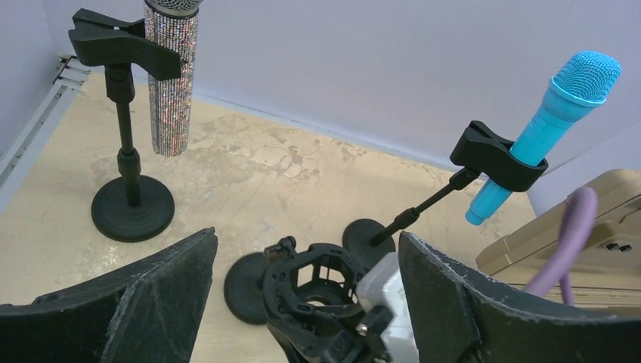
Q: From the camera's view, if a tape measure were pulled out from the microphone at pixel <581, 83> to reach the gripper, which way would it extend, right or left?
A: left
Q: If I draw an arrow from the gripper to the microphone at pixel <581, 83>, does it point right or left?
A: right
